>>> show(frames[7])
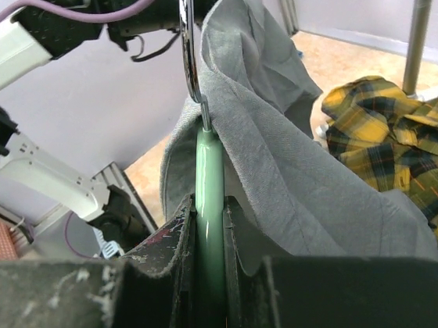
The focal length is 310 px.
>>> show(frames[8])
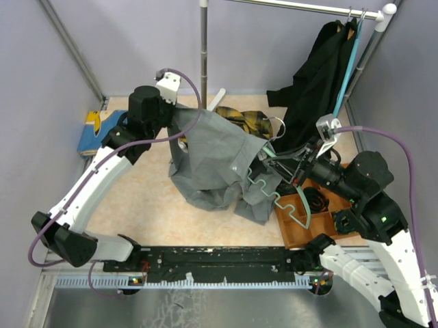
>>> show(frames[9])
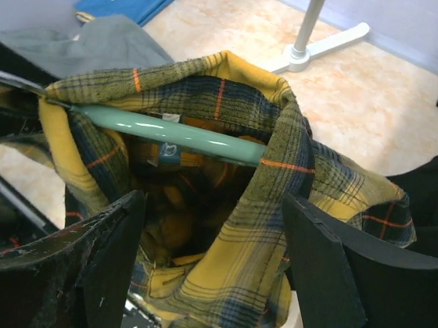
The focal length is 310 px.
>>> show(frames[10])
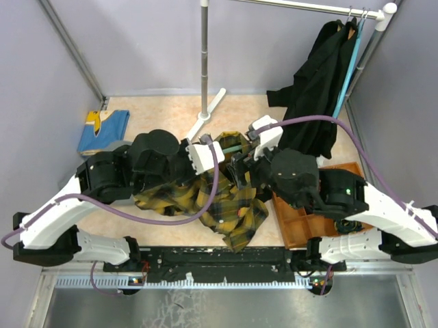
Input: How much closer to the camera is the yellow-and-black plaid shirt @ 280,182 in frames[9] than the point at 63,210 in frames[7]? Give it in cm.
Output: 72.9 centimeters.
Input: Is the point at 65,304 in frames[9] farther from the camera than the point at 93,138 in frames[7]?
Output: No.
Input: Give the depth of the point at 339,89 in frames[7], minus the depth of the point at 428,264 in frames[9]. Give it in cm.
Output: 60.7 centimeters.
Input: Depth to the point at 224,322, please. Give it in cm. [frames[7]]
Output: 9.7 centimeters.
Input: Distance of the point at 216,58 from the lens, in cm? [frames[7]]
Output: 16.4 centimeters.
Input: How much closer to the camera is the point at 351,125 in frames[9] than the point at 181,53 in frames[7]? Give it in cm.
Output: 26.7 centimeters.
